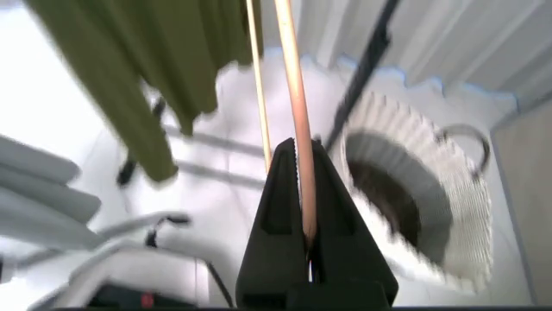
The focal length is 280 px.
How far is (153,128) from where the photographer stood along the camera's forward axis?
0.618m

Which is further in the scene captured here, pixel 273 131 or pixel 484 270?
pixel 273 131

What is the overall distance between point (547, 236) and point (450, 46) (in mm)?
830

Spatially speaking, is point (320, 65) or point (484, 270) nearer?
point (484, 270)

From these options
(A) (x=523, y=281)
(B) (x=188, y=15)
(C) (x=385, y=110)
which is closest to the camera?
(B) (x=188, y=15)

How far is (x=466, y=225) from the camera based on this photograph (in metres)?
0.744

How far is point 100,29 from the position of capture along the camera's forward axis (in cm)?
42.5

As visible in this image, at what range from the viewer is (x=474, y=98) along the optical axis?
1422mm

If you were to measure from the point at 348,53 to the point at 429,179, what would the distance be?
2.497 feet

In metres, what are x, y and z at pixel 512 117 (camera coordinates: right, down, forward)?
(1.125, -0.173, 1.282)

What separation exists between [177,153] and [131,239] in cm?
37.3

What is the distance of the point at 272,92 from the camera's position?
1.331 meters

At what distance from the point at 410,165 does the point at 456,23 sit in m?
0.628

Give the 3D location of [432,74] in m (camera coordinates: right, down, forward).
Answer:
(0.785, -0.391, 1.356)

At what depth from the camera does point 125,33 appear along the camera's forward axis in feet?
1.490

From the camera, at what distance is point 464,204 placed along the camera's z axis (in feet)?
2.500

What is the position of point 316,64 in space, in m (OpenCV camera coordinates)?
(0.216, -0.451, 1.395)

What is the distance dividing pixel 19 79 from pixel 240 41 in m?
1.212

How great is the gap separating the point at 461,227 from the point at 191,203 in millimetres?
901

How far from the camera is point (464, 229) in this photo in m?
0.747

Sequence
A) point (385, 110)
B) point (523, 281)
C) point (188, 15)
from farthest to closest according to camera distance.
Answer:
point (523, 281) → point (385, 110) → point (188, 15)

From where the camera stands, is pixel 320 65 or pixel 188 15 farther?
pixel 320 65

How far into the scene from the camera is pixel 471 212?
2.409 feet
